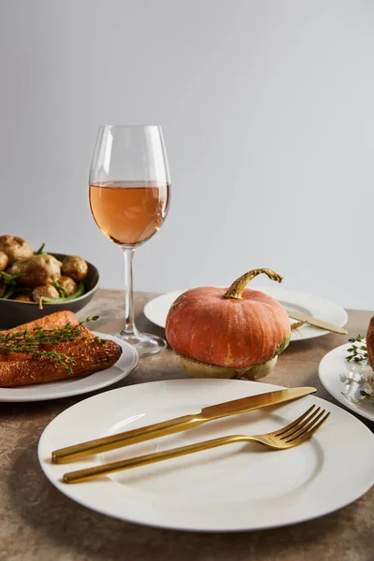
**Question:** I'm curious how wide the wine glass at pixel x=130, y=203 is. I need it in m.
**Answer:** It measures about 0.079 m.

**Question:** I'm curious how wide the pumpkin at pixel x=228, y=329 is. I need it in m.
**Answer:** It measures about 0.111 m.

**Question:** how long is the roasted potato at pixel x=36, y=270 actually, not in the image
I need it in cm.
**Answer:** That's around 5.6 cm.

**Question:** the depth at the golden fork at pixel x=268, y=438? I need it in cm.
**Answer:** It's about 77.4 cm away.

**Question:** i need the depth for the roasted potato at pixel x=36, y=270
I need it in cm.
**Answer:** About 109.9 cm from the camera.

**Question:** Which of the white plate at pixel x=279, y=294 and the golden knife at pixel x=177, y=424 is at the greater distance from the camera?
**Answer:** I'd go with the white plate.

